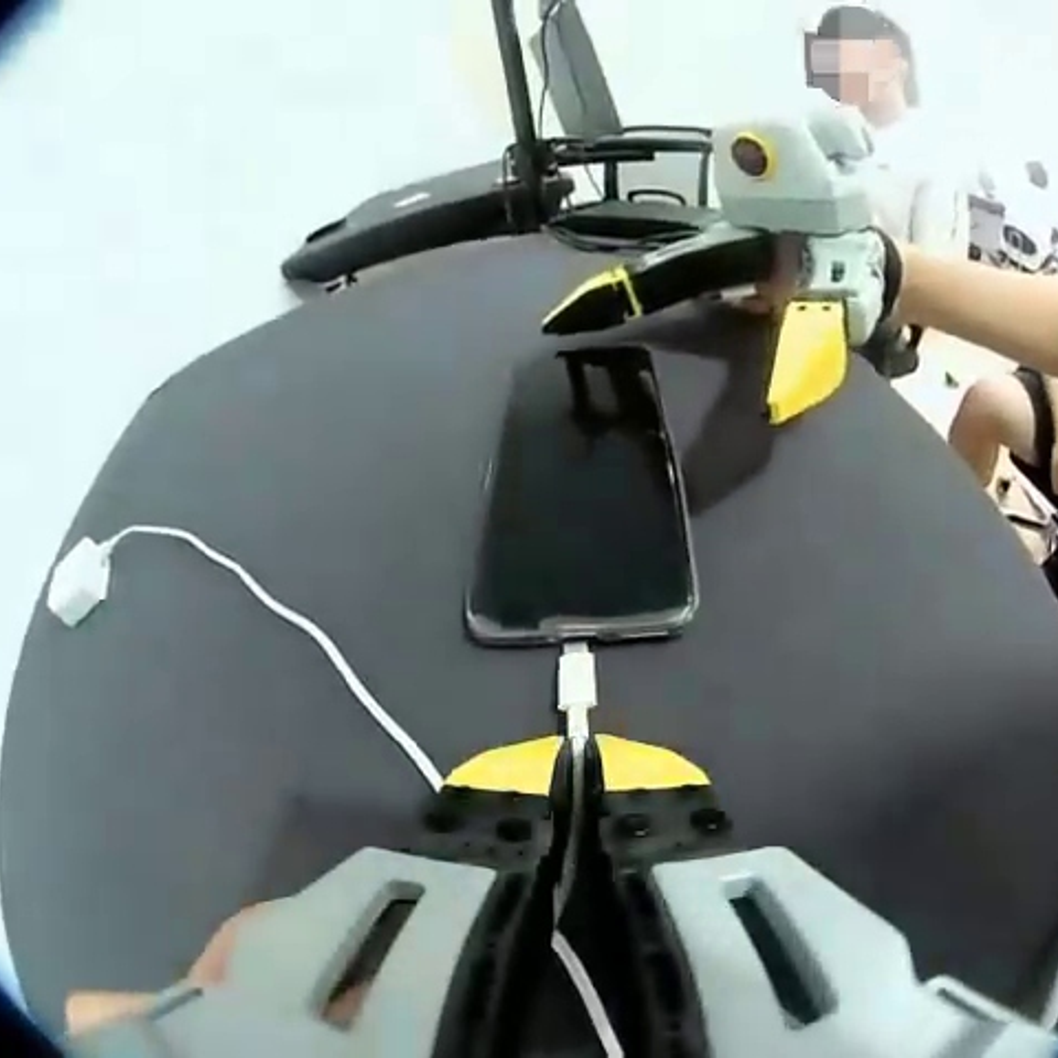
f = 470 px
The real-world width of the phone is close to 7.6 centimetres.
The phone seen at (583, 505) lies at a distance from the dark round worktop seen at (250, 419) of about 27.3 centimetres.
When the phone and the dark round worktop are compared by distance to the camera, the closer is the phone.
